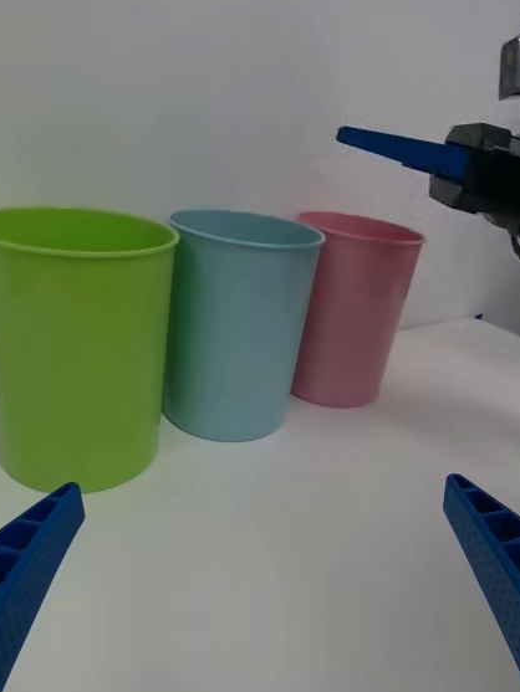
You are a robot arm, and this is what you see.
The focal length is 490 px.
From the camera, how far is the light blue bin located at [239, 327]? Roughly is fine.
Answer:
46 centimetres, roughly.
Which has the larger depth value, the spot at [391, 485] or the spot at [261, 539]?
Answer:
Probably the spot at [391, 485].
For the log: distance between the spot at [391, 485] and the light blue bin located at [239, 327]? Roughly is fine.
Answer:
About 22 centimetres apart.
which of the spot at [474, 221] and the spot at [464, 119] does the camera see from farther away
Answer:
The spot at [474, 221] sits farther back.
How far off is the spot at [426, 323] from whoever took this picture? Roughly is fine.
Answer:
The spot at [426, 323] sits about 96 centimetres away.
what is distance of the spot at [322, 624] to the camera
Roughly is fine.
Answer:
Somewhere near 33 centimetres.
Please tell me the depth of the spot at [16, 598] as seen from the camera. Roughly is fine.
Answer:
Around 11 centimetres.
